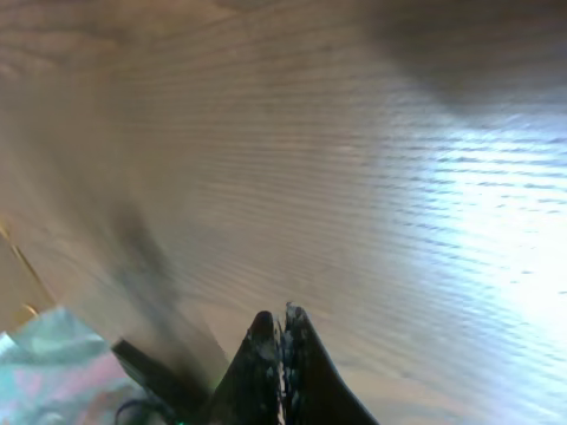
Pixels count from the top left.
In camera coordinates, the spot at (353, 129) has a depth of 0.137 m.
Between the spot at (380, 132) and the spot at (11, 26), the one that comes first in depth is the spot at (380, 132).
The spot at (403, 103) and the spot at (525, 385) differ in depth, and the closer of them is the spot at (403, 103).
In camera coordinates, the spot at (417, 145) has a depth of 0.126 m.
